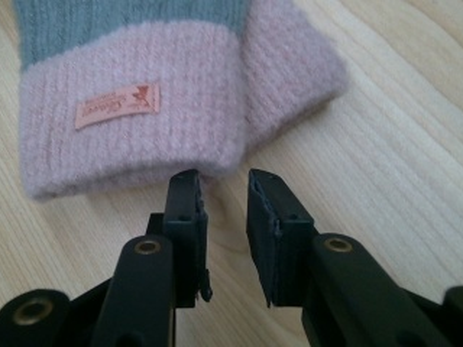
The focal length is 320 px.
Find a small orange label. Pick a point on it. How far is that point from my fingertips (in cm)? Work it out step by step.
Where the fingertips would meet: at (221, 191), depth ≈ 11.2 cm
Small orange label: at (133, 99), depth ≈ 11.0 cm
Ahead = object depth − fingertip depth = 11.0 − 11.2 = -0.2 cm
Right of the fingertips ≈ -3.1 cm
Down from the fingertips ≈ -3.2 cm
Straight-line distance = √(ahead² + right² + down²) = √((-0.2)² + (-3.1)² + (-3.2)²) = 4.5 cm
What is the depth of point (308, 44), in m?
0.125
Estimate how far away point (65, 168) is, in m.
0.111
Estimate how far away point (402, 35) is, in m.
0.128
